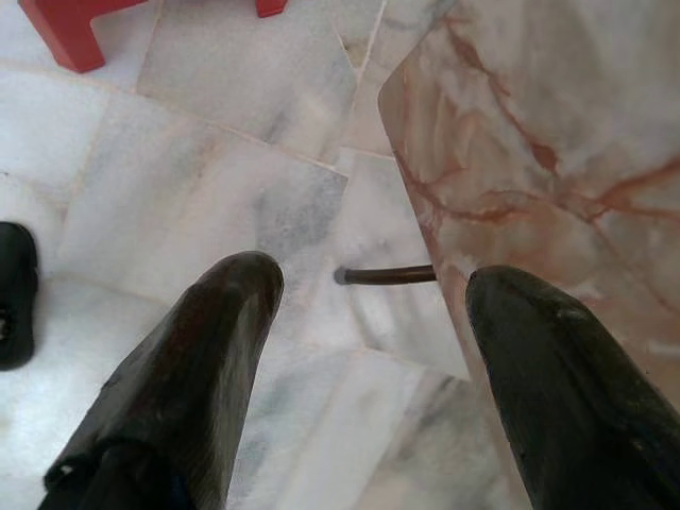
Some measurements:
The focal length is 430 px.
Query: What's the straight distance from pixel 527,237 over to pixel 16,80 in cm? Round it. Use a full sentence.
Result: From pixel 527,237 to pixel 16,80 it is 67 centimeters.
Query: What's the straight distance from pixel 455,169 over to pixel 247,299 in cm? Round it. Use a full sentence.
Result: From pixel 455,169 to pixel 247,299 it is 31 centimeters.
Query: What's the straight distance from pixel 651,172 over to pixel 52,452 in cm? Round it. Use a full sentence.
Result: From pixel 651,172 to pixel 52,452 it is 75 centimeters.
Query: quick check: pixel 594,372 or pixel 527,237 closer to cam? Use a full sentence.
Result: Weighing pixel 594,372 against pixel 527,237 for camera distance, the nearer is pixel 594,372.
